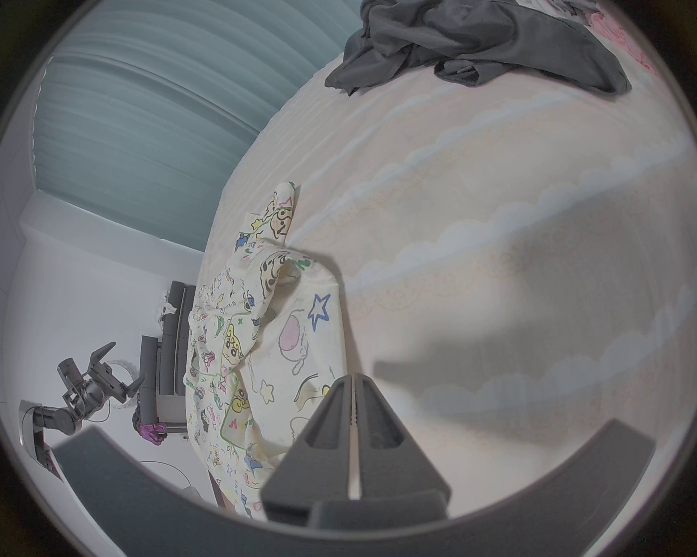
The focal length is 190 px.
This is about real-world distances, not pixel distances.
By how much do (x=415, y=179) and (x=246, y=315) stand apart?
0.21 meters

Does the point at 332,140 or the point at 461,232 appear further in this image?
the point at 332,140

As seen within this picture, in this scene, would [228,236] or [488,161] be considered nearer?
[488,161]

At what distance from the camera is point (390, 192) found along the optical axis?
129 mm

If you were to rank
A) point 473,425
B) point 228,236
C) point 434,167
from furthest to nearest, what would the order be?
1. point 228,236
2. point 434,167
3. point 473,425

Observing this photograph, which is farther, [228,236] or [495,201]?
[228,236]

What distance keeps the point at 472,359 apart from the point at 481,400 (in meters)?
0.02

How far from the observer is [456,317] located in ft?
0.27

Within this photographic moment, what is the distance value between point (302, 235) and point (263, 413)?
18.4 cm

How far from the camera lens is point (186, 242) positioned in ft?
5.81

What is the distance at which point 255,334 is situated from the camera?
180 millimetres

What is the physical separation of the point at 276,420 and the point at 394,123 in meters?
0.30

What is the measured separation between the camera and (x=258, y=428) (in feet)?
0.51

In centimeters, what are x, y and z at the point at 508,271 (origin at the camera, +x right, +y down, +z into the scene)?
(7.4, -0.4, 7.2)

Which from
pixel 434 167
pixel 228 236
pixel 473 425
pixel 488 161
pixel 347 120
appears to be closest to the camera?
pixel 473 425

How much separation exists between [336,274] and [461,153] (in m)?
0.12

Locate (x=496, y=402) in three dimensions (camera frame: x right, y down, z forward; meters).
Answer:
(0.065, 0.055, 0.060)

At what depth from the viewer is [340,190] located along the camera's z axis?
169 millimetres

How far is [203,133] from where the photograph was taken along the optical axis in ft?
2.90

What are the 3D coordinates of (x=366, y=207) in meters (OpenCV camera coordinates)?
(0.014, -0.055, 0.140)

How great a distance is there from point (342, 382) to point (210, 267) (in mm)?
645

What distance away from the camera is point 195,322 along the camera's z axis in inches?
17.92

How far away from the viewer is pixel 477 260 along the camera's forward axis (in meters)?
0.08
